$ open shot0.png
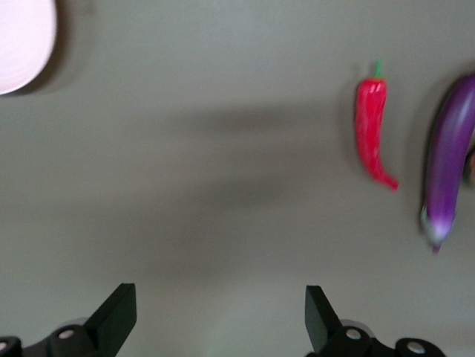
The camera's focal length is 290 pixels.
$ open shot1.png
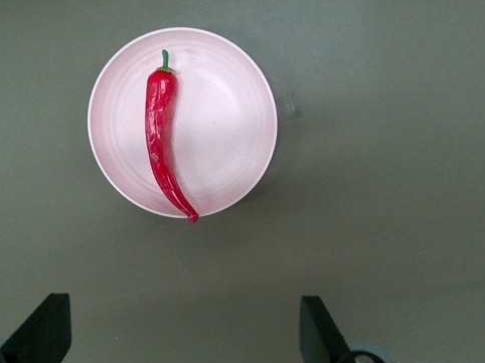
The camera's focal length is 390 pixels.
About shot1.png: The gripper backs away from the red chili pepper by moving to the right.
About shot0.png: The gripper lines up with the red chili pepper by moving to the right.
